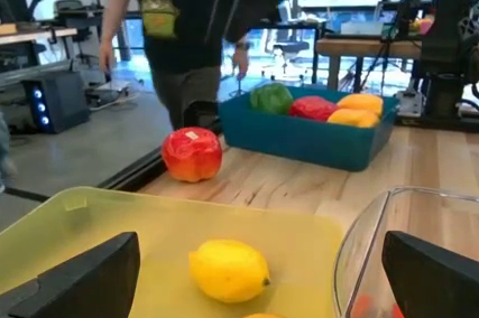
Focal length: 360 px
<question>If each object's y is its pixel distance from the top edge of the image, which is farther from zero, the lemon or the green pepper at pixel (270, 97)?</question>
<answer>the lemon</answer>
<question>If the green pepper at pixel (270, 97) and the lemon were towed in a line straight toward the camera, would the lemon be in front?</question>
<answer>yes</answer>
